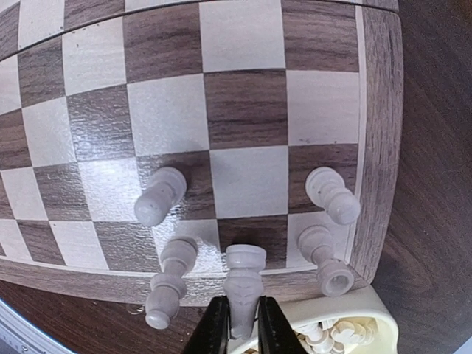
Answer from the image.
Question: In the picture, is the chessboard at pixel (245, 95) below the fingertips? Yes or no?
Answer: No

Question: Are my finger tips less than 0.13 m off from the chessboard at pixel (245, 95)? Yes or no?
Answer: Yes

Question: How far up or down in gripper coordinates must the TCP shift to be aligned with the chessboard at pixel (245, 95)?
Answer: Up: 0.078 m

